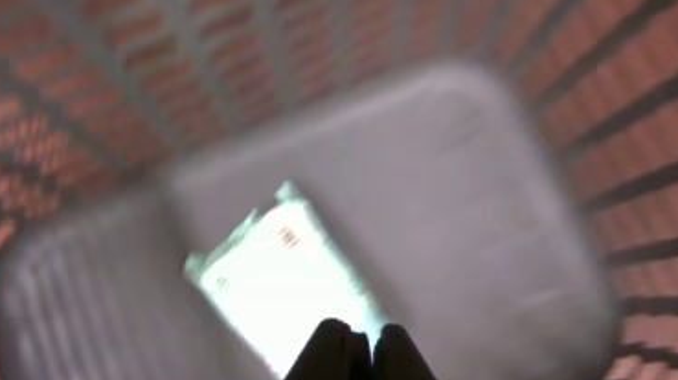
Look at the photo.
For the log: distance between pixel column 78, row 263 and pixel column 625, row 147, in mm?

336 mm

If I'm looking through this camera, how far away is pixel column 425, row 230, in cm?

38.9 cm

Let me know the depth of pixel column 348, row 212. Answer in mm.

389 mm

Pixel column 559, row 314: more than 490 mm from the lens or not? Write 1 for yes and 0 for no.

0

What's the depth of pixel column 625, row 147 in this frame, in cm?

32.1 cm

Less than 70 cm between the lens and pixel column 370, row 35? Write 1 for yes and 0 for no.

1

